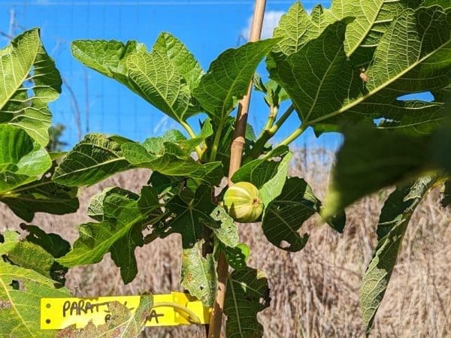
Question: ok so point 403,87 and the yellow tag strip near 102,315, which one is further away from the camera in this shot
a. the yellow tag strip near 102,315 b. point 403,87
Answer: a.

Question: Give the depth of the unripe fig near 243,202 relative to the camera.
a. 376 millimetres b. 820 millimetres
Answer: b.

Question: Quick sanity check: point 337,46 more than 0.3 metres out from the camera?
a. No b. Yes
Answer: b.

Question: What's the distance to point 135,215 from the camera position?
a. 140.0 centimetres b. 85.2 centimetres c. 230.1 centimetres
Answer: b.

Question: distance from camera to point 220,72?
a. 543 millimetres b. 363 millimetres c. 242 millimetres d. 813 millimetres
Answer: d.

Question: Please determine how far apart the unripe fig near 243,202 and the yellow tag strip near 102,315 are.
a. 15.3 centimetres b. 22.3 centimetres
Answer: b.

